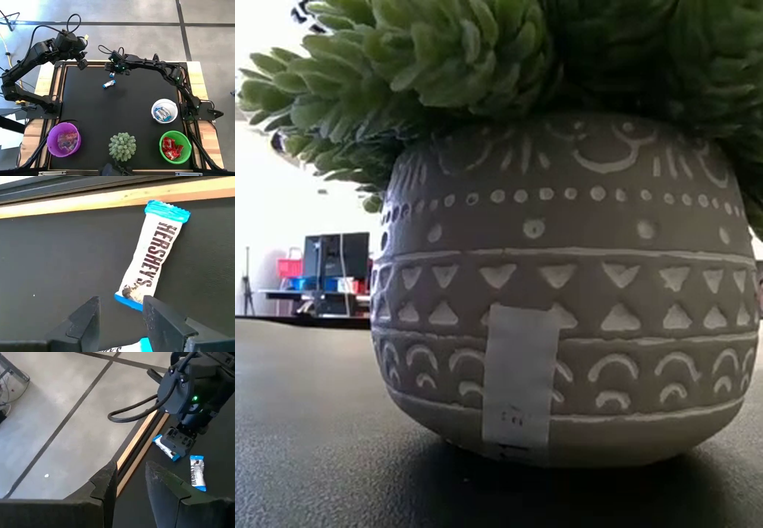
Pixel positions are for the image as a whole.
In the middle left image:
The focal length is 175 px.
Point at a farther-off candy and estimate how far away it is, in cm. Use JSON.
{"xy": [151, 256], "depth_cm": 13.6}
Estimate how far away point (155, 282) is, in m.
0.139
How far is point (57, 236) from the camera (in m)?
0.191
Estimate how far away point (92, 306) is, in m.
0.085
